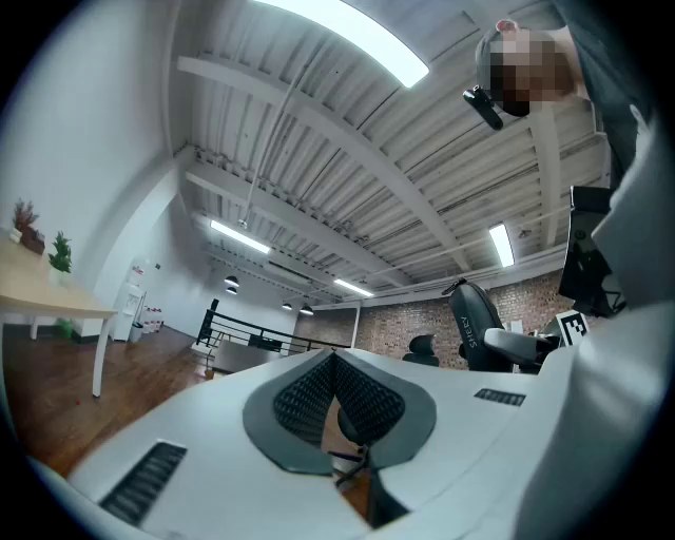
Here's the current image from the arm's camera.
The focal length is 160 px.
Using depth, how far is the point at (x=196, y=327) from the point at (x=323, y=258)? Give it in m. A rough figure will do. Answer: 5.6 metres
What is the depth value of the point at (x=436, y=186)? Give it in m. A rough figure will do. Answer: 1.7 metres
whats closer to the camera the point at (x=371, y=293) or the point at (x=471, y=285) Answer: The point at (x=471, y=285)
